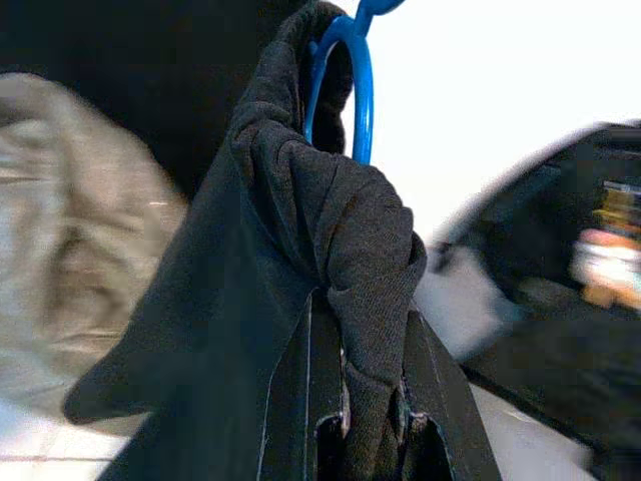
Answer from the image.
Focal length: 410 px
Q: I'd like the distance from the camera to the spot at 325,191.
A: 9.4 centimetres.
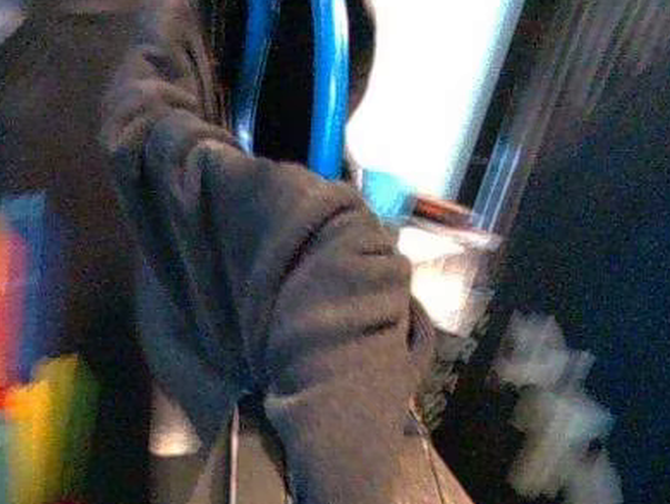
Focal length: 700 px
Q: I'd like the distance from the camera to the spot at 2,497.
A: 33.2 centimetres.
